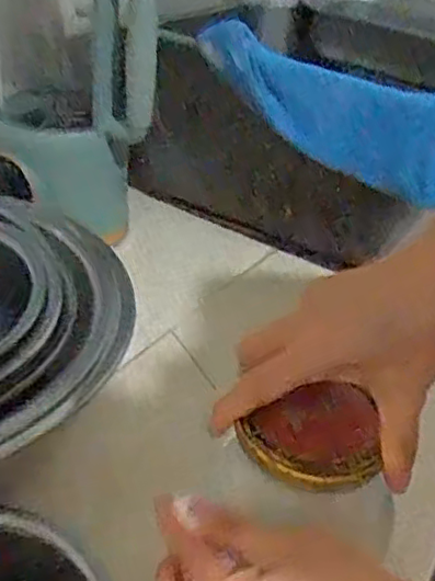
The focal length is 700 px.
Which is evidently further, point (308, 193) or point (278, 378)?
point (308, 193)

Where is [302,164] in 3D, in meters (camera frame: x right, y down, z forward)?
(0.093, -0.137, 0.754)

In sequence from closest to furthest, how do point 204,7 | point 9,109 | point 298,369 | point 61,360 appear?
point 298,369
point 61,360
point 9,109
point 204,7

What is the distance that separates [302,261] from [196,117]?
203mm

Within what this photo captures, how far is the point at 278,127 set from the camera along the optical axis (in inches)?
28.87

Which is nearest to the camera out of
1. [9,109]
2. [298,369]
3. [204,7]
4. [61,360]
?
[298,369]

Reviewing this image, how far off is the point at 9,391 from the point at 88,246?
185 millimetres

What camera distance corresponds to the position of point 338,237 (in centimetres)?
78.2

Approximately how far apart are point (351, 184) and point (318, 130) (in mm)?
72

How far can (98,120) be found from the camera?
688 mm

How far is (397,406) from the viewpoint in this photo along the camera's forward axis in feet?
1.137

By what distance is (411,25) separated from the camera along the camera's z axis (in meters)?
1.156

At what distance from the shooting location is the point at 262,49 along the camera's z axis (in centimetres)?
68.5

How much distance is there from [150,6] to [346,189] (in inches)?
11.46

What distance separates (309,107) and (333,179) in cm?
8.4

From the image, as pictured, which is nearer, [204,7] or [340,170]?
[340,170]

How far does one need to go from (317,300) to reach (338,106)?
42.4 centimetres

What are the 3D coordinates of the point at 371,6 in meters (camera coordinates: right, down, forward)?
(0.259, -0.477, 1.151)

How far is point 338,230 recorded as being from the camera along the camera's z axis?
0.780 meters

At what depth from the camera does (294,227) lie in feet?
2.581

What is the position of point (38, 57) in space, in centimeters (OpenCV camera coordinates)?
(-20.0, -26.1, 78.6)

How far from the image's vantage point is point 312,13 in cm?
110.8

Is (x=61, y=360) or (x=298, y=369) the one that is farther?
(x=61, y=360)
